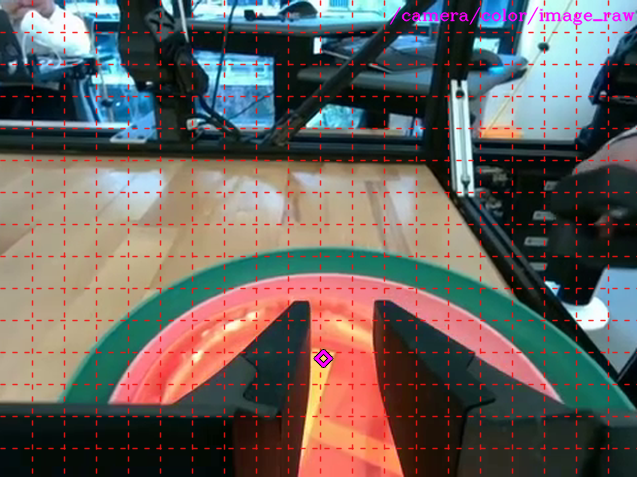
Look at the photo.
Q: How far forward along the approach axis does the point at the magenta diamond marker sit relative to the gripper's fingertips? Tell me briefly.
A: Still 102 millimetres.
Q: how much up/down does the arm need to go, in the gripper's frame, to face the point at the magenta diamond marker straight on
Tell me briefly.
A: That's 84 millimetres down, gripper frame.
